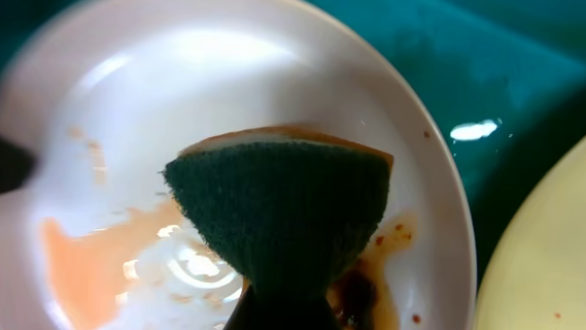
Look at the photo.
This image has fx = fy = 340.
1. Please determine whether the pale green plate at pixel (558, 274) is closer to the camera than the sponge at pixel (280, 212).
no
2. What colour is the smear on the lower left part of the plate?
The smear is orange.
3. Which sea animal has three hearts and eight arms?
The octopus has three hearts and eight arms.
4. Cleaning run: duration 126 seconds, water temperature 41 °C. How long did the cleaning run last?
The cleaning run lasted 126 seconds.
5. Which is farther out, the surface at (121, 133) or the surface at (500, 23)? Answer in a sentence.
The surface at (121, 133) lies farther out.
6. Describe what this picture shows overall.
A dark gripper holds a green sponge with a tan layer over a white plate smeared with sauce. The plate rests on a teal surface, and part of a pale yellowish rounded item shows at the right edge.
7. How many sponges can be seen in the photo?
There is one sponge.
